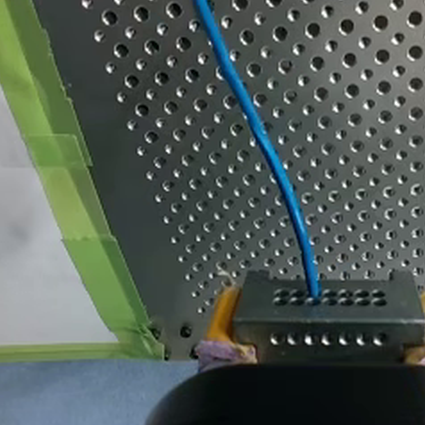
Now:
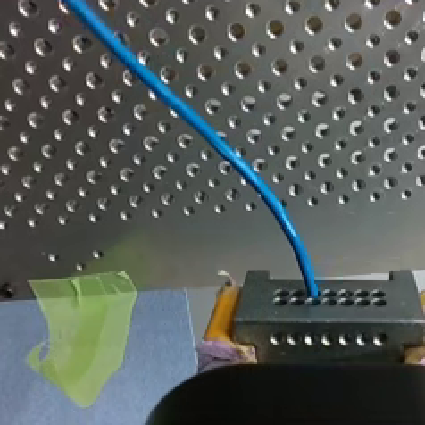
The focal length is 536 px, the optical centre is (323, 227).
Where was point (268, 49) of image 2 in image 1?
[412, 204]
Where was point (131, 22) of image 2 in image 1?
[317, 187]
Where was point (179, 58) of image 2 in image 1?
[347, 208]
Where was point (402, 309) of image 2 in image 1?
on the gripper
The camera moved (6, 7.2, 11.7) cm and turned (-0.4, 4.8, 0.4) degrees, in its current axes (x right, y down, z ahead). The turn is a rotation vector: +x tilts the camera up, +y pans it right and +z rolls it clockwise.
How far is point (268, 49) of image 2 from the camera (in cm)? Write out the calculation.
In image 1: (412, 204)
Lens distortion: small
Corrected for the turn = (412, 204) rotated by (0.4, -4.8, -0.4) degrees = (366, 200)
Parallax in y = 200 - 49 = 151 px
Pixels from centre = 200 - 227 = -27 px
Depth = (focal length · move down - pixels from centre · move ahead) / parallax = (536 · 7.2 - (-27) · 11.7) / 151 = (3859.2 - (-315.9)) / 151 = 4175.1 / 151 = 27.6 cm
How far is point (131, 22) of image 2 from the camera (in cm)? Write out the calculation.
In image 1: (317, 187)
Lens distortion: small
Corrected for the turn = (317, 187) rotated by (0.4, -4.8, -0.4) degrees = (272, 183)
Parallax in y = 183 - 22 = 161 px
Pixels from centre = 183 - 227 = -44 px
Depth = (focal length · move down - pixels from centre · move ahead) / parallax = (536 · 7.2 - (-44) · 11.7) / 161 = (3859.2 - (-514.8)) / 161 = 4374 / 161 = 27.2 cm
